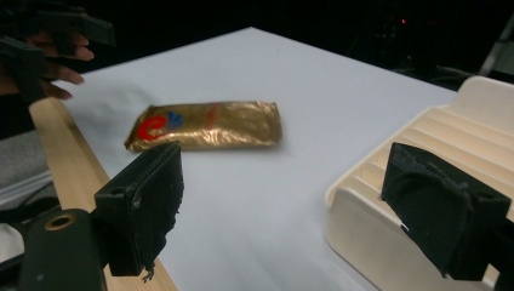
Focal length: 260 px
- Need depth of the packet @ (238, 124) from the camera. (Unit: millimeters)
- About 340 millimeters
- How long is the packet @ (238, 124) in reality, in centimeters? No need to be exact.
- About 20 centimeters
